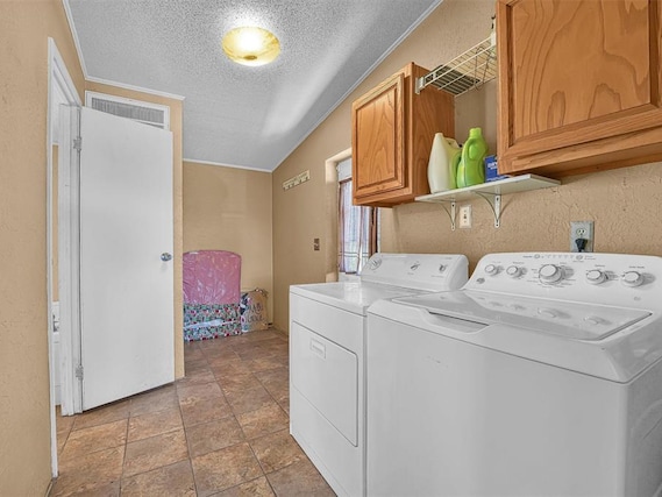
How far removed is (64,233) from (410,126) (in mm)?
2192

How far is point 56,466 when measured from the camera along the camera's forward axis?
1.50 m

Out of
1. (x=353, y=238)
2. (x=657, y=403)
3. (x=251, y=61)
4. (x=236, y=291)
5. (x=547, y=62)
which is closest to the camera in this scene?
(x=657, y=403)

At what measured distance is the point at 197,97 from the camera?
8.67 feet

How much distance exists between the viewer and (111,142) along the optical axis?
7.09 feet

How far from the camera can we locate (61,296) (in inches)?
78.2

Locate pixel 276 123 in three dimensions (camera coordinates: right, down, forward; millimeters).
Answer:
(-545, -1233, 3148)

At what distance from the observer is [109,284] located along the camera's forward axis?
2.16 m

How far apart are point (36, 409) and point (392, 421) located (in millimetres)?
1399

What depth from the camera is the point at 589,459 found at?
0.59 m

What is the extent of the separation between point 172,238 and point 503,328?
244 cm

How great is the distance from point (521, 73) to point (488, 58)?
47 cm

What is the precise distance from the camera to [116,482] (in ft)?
4.81

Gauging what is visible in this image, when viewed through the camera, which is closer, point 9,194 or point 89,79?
point 9,194

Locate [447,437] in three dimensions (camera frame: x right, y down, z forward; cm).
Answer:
(31, 50, 85)

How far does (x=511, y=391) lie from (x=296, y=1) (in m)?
2.08

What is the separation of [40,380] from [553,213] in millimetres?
2227

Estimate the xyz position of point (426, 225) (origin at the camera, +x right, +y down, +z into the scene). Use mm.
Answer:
(579, -141, 1945)

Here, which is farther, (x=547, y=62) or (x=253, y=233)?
(x=253, y=233)

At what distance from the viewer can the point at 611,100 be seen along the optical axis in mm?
895

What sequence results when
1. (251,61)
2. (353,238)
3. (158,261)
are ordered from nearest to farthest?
(251,61)
(158,261)
(353,238)

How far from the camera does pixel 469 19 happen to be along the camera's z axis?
1658 mm

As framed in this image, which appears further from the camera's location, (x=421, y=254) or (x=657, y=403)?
(x=421, y=254)
